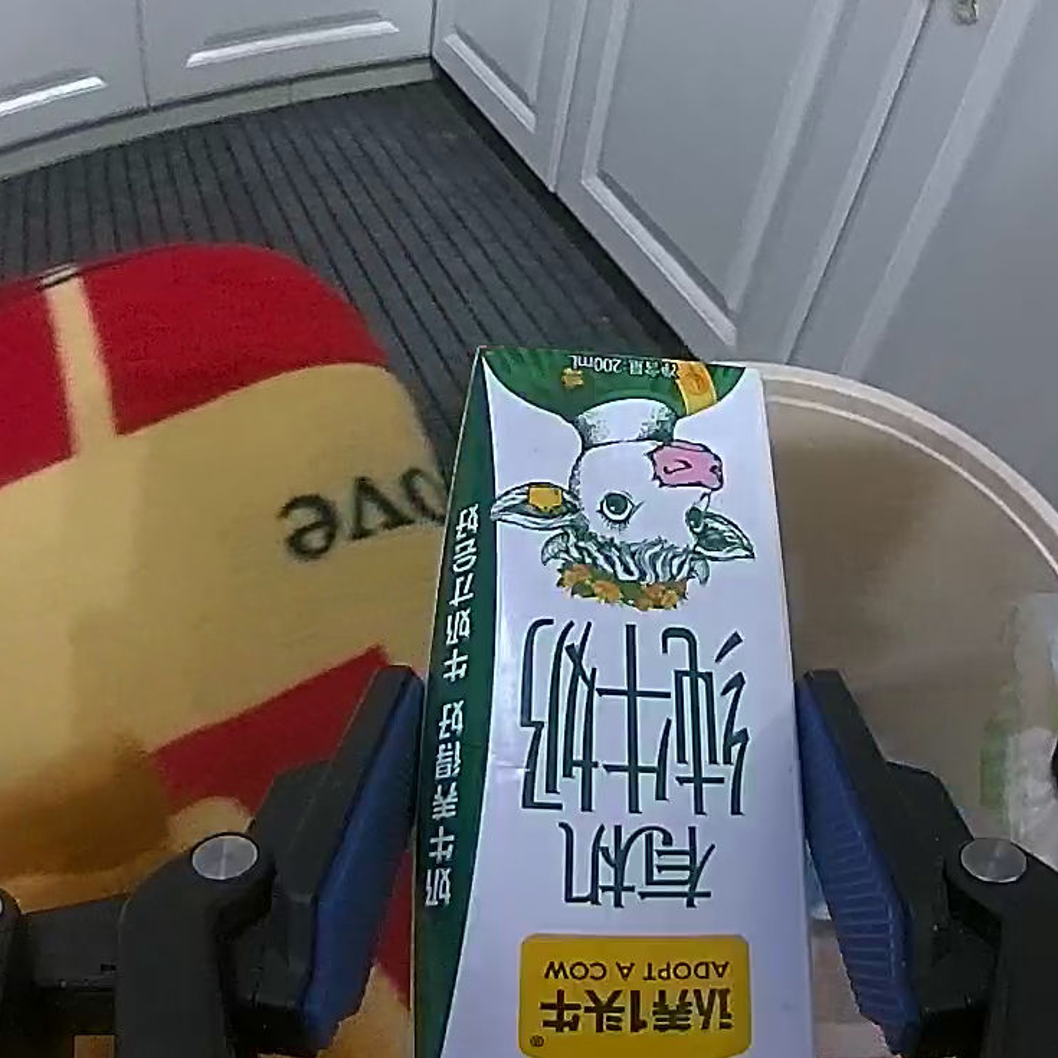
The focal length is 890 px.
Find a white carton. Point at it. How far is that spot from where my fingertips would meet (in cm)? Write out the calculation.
Where the fingertips would meet: pixel (603, 712), depth ≈ 13.1 cm
White carton: pixel (606, 855), depth ≈ 9.7 cm
Ahead = object depth - fingertip depth = 9.7 - 13.1 = -3.4 cm
Right of the fingertips ≈ 0.0 cm
Down from the fingertips ≈ 0.9 cm
Total distance = √(ahead² + right² + down²) = √((-3.4)² + 0.0² + 0.9²) = 3.5 cm
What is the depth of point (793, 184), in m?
0.728
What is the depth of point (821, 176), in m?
0.695
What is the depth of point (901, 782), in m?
0.092
